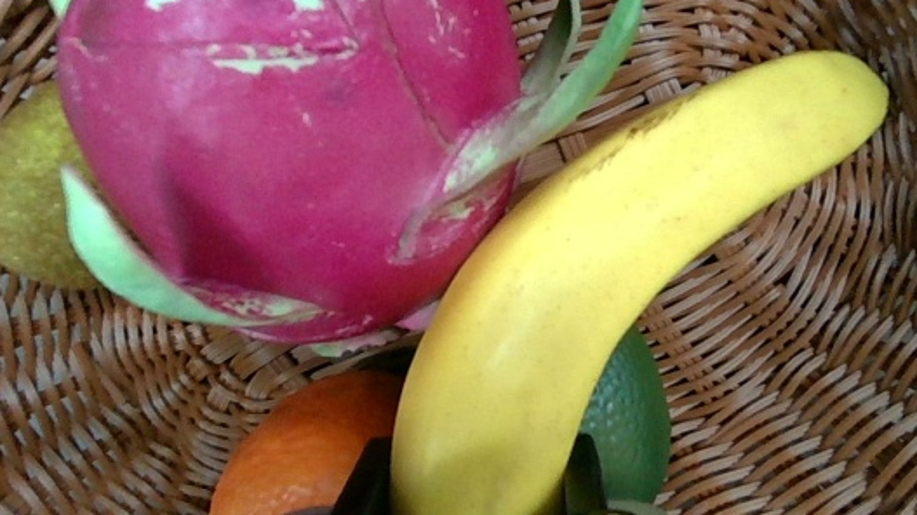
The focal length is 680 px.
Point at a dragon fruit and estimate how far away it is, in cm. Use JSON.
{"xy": [277, 105], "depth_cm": 10.9}
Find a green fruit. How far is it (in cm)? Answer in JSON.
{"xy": [635, 416], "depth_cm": 16.7}
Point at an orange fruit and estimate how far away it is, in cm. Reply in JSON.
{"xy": [296, 470], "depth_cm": 16.7}
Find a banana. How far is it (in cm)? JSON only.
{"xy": [575, 310], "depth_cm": 13.2}
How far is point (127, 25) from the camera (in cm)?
10.4
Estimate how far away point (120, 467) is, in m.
0.227
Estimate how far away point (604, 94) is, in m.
0.208
